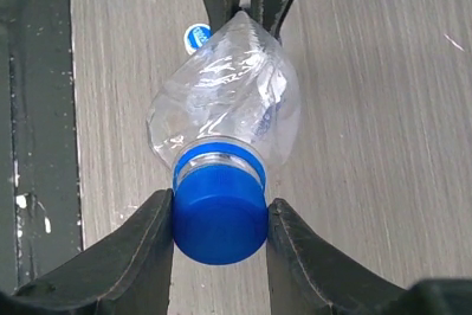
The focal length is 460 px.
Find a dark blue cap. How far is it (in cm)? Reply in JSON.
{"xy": [220, 223], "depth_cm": 13.4}
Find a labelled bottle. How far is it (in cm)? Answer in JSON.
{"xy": [222, 120], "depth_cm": 17.5}
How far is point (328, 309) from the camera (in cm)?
6.1
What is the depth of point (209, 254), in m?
0.139
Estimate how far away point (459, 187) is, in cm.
43.2
